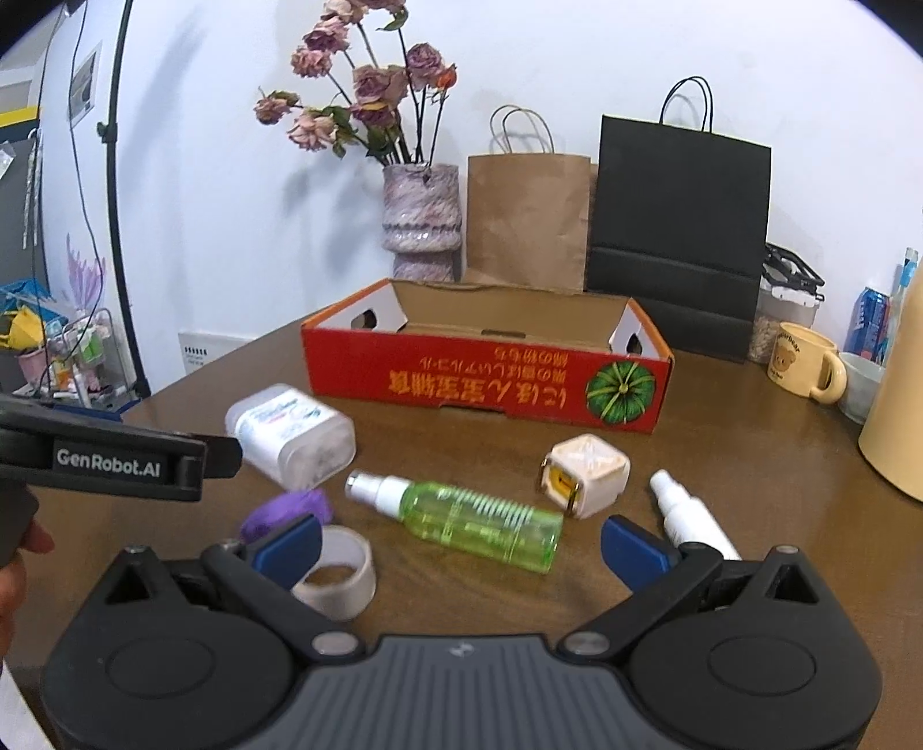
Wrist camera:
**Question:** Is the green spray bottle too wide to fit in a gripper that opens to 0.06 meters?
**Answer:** no

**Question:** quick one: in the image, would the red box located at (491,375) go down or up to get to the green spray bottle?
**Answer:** down

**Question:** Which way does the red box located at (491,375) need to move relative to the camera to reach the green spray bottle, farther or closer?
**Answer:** closer

